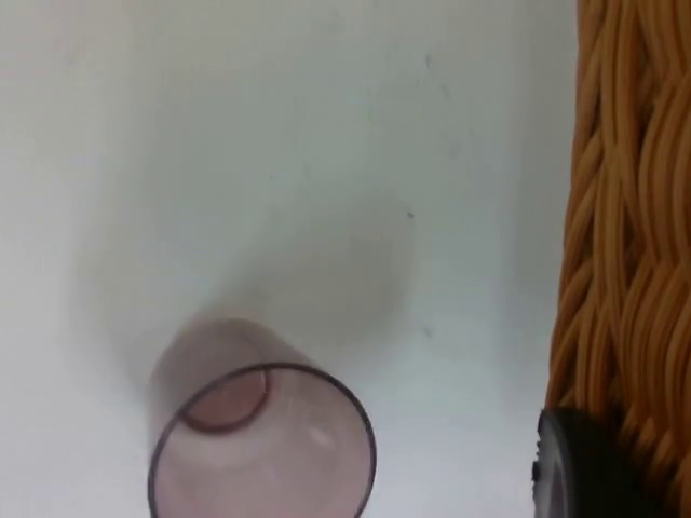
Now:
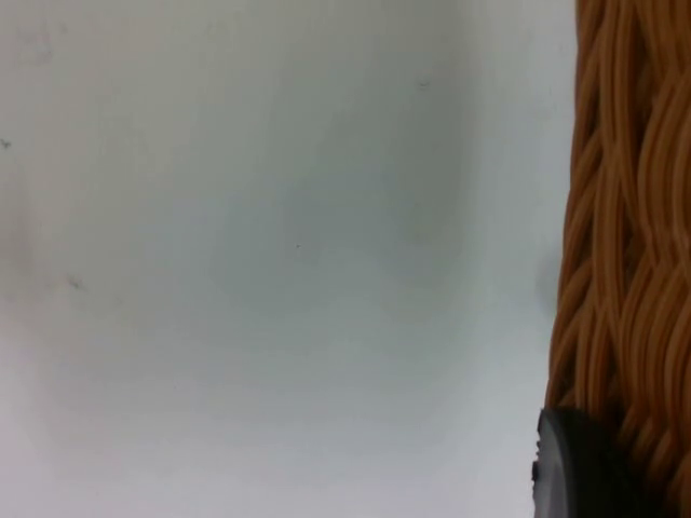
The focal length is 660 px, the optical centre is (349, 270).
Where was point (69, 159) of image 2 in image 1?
[450, 233]
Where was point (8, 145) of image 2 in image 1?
[412, 215]
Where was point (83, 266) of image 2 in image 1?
[438, 321]
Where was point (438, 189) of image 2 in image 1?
out of view
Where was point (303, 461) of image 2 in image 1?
out of view
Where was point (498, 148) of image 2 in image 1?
out of view
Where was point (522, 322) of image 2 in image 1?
out of view
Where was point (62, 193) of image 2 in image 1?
[438, 260]
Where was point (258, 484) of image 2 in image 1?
out of view
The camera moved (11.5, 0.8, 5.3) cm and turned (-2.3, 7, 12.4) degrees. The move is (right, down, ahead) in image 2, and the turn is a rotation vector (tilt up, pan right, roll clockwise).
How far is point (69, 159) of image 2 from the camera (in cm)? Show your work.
Same point in image 1: (450, 233)
Lens distortion: small
With the camera's turn undone = (450, 233) rotated by (2.3, -7, -12.4) degrees = (356, 195)
Parallax in x = 356 − 69 = 287 px
Pixels from centre = 356 − 349 = 7 px
Depth = (focal length × move right − pixels from centre × move ahead) / parallax = (660 × 11.5 − 7 × 5.3) / 287 = (7590 − 37.1) / 287 = 7552.9 / 287 = 26.3 cm
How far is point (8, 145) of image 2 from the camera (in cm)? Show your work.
Same point in image 1: (412, 215)
Lens distortion: small
With the camera's turn undone = (412, 215) rotated by (2.3, -7, -12.4) degrees = (316, 185)
Parallax in x = 316 − 8 = 308 px
Pixels from centre = 316 − 349 = -33 px
Depth = (focal length × move right − pixels from centre × move ahead) / parallax = (660 × 11.5 − (-33) × 5.3) / 308 = (7590 − (-174.9)) / 308 = 7764.9 / 308 = 25.2 cm
